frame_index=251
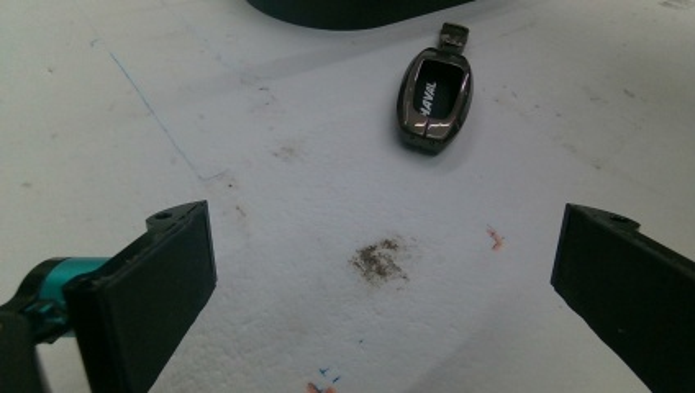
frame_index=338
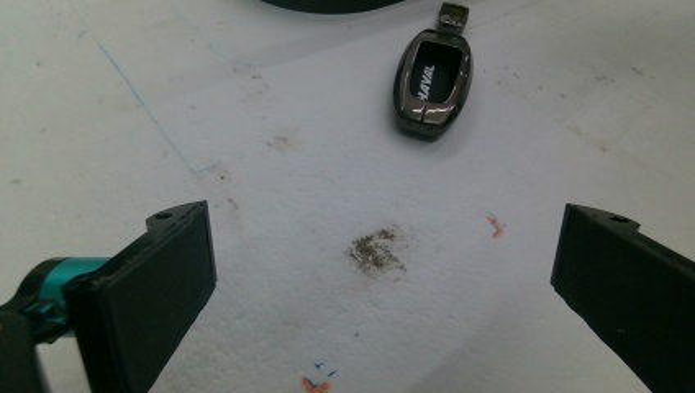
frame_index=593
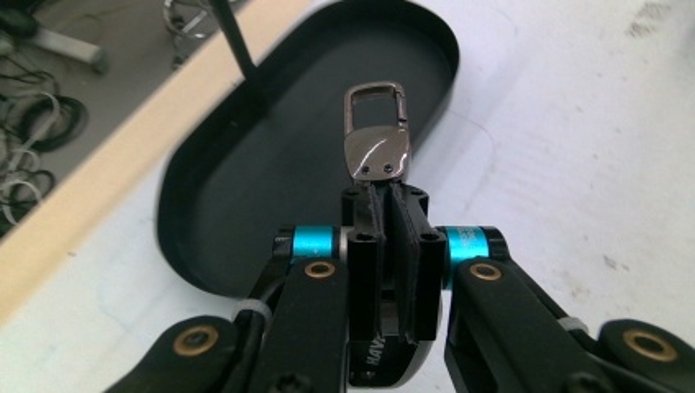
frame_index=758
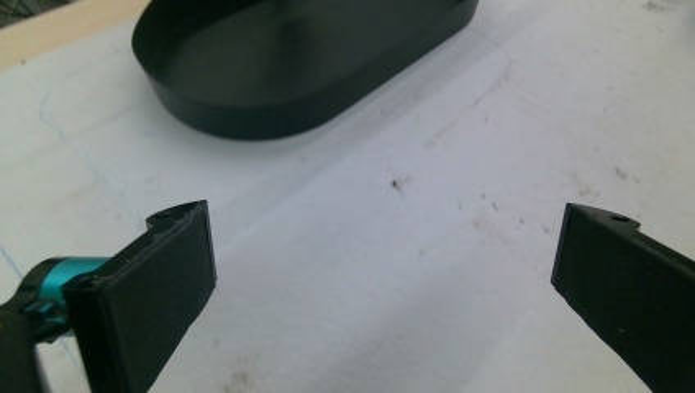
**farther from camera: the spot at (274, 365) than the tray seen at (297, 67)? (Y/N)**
N.

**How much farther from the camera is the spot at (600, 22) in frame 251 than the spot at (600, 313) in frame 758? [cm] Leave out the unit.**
25.3

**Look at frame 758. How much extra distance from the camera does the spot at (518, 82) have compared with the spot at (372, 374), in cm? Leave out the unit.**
10.7

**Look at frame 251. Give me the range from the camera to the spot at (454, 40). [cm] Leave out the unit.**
26.3

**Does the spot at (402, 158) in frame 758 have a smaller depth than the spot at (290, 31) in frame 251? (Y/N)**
Y.

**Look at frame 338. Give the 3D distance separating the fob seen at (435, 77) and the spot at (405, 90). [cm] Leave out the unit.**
2.7

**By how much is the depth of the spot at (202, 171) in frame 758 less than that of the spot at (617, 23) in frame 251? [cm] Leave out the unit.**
12.8

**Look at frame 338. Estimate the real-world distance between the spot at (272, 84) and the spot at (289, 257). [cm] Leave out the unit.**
11.2

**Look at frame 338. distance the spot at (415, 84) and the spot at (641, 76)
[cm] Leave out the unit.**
17.4

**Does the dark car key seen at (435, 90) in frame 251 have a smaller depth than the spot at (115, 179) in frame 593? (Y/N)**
Y.

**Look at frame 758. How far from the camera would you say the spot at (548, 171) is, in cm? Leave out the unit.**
22.3

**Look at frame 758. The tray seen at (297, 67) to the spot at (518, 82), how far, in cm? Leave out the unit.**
16.5

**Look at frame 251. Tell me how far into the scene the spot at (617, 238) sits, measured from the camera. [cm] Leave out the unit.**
7.5

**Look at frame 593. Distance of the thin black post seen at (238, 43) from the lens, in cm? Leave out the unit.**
25.2

